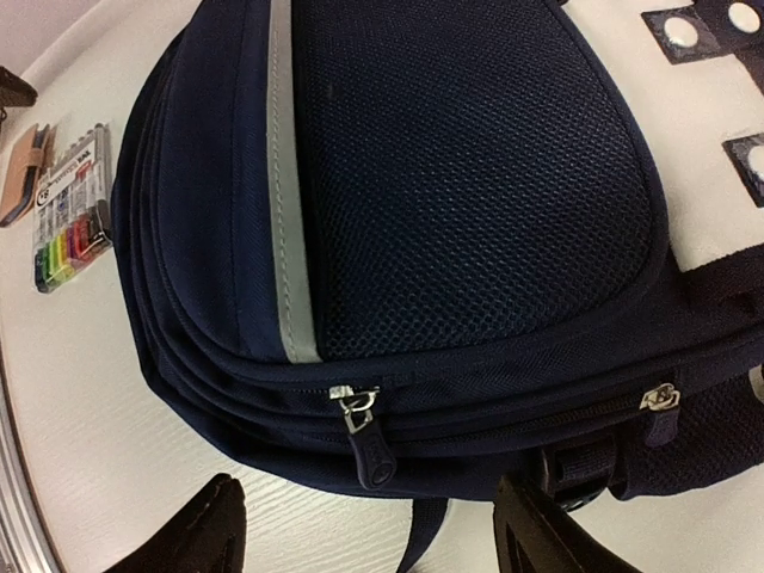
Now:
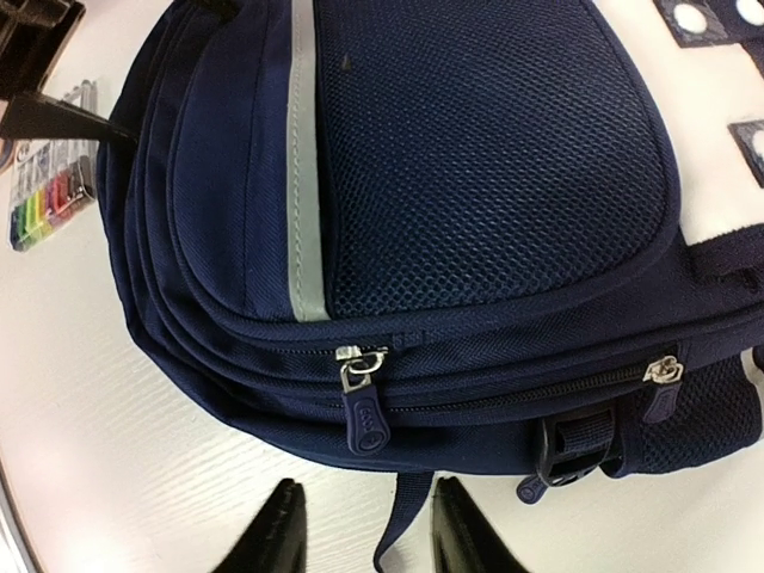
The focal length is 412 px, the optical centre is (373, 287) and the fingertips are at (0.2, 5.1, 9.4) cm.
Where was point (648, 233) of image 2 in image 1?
[634, 268]
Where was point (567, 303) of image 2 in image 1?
[554, 341]
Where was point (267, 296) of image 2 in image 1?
[260, 338]
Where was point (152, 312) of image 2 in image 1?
[158, 350]
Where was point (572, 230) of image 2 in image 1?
[557, 269]
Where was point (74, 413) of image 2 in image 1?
[106, 447]
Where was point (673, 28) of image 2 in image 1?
[664, 43]
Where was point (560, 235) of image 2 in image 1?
[545, 275]
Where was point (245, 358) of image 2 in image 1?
[245, 394]
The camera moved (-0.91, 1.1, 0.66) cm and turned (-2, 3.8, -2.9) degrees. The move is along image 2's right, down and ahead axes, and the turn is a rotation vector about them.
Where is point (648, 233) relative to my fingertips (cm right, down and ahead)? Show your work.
Same point in image 1: (634, 268)
Lens distortion: too large to triangulate
Depth ~ 8.5 cm
Right of the camera ~ 6.8 cm
Down from the camera ~ -1.3 cm
Offset = (right, down, depth) - fingertips = (6.8, -1.3, 8.5) - (0.2, 5.1, 9.4) = (6.6, -6.4, -0.9) cm
Would the fingertips close on that exact spot? no
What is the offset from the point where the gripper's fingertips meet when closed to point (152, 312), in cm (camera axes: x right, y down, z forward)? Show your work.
Same point in image 1: (158, 350)
Lens distortion: too large to triangulate
Depth ~ 13.8 cm
Right of the camera ~ -8.2 cm
Down from the camera ~ 0.9 cm
Offset = (right, down, depth) - fingertips = (-8.2, 0.9, 13.8) - (0.2, 5.1, 9.4) = (-8.4, -4.2, 4.4) cm
Would the fingertips close on that exact spot? no
